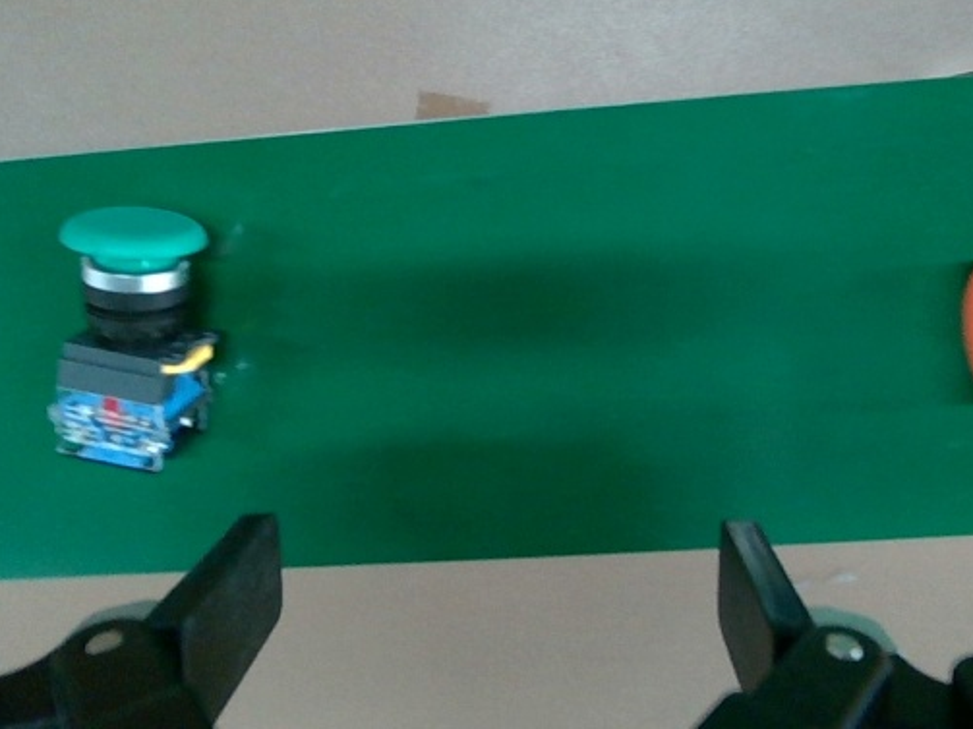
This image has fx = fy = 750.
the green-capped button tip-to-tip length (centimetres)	4
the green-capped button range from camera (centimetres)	23
